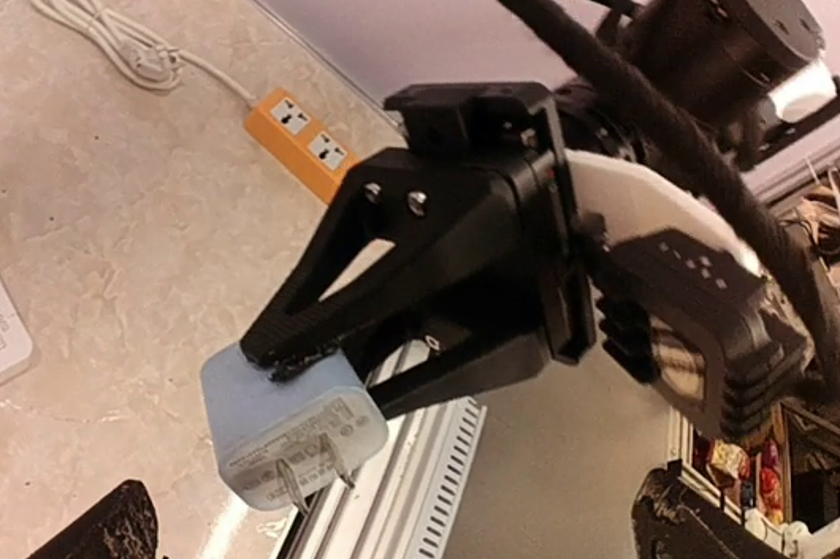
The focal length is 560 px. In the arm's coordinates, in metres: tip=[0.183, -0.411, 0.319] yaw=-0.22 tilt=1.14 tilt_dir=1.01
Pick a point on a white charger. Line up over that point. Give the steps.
White charger: at (292, 436)
Going straight down, the gripper lands at: (282, 522)
Gap right in the image ≈ -0.006 m
Gap up in the image ≈ 0.020 m
Image right, in the arm's axes = (cos(yaw), sin(yaw)) = (cos(-0.22), sin(-0.22)) = (0.976, -0.218)
Image up, in the arm's axes = (-sin(yaw), cos(yaw)) = (0.218, 0.976)
Move = gap right × image right + gap up × image up = -0.006 × (0.976, -0.218) + 0.020 × (0.218, 0.976) = (-0.001, 0.021) m
Target = tip + move = (0.183, -0.411) + (-0.001, 0.021) = (0.182, -0.390) m
Distance to move = √((-0.001)² + 0.021²) = 0.021 m
Lined up before the move (within 0.02 m)? 0.021 ≥ 0.02, so no
